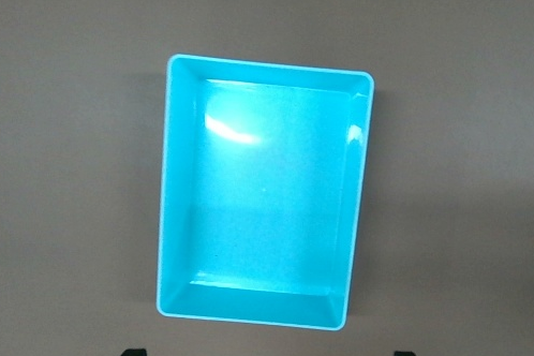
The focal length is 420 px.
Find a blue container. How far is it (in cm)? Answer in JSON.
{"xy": [265, 138], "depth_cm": 59.3}
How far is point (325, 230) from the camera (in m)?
0.62
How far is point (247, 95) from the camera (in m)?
0.58
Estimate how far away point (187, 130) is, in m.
0.56
